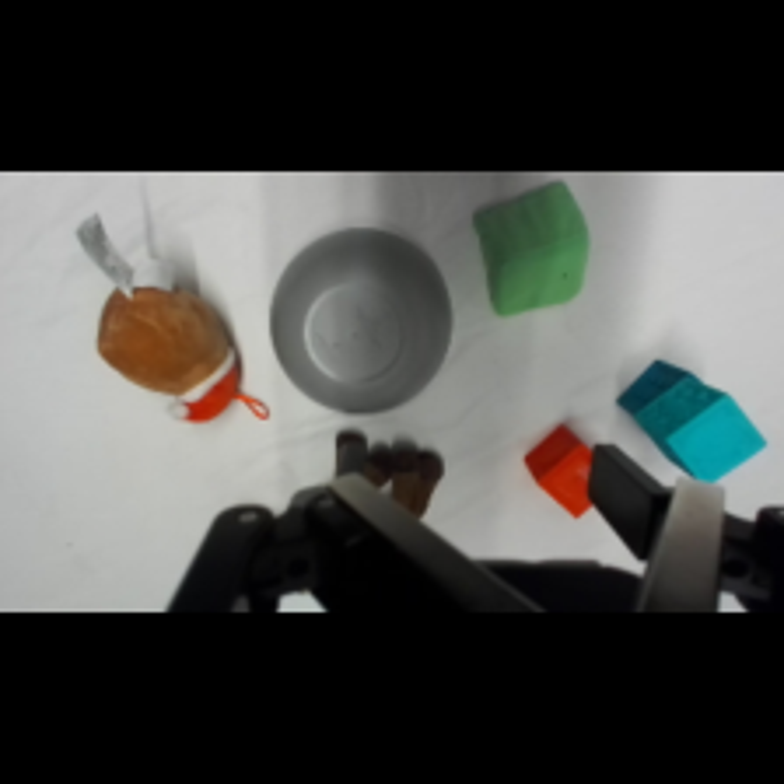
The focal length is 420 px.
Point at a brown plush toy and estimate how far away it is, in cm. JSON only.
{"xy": [390, 470], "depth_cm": 43.7}
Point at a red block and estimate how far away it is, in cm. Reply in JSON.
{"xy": [565, 470], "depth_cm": 40.2}
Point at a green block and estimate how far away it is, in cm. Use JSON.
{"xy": [530, 250], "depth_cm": 35.8}
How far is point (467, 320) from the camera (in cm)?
41.5
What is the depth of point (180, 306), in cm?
35.2
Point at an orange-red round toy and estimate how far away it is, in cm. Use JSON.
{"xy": [162, 337], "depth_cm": 34.2}
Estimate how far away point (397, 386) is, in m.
0.38
